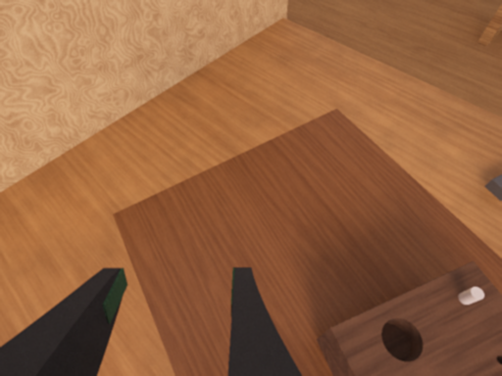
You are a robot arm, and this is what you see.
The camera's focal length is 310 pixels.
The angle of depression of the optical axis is 57°.
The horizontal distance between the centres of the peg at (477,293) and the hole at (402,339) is 3 inches.
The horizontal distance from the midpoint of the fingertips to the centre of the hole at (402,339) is 6 inches.
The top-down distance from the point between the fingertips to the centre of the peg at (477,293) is 8 inches.
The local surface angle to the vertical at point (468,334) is 90°.
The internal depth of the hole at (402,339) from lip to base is 1 inch.
